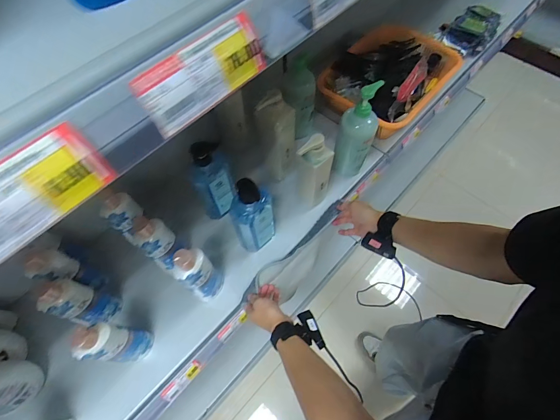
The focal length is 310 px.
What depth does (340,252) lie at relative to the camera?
133.9 cm

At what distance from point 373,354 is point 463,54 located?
3.727 ft

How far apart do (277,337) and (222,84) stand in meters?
0.48

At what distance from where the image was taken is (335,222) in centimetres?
77.3

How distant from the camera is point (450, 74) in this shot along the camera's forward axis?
0.91 m

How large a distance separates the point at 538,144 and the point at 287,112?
223.2 cm

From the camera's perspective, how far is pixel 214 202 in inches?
29.29

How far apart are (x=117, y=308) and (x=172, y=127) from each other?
61.6 centimetres

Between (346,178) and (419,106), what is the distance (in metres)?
0.27

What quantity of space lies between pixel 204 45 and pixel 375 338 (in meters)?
1.34

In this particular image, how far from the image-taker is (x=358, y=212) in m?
0.70

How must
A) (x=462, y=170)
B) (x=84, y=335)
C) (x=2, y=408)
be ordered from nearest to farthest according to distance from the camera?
(x=84, y=335) < (x=2, y=408) < (x=462, y=170)

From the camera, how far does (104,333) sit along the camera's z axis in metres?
0.51

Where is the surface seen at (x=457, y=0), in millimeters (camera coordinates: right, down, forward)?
(663, -782, 1168)

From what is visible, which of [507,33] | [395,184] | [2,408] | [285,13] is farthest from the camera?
[395,184]

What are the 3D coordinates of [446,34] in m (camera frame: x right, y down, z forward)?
(0.517, -0.546, 0.974)

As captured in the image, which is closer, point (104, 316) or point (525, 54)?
point (104, 316)

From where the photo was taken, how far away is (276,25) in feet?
0.73

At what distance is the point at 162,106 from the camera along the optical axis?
0.19 metres

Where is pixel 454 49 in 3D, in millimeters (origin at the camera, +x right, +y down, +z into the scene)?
(523, -481, 941)

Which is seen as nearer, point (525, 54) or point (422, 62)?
point (422, 62)

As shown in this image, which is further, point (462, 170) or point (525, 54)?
point (462, 170)

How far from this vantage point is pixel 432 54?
884 millimetres
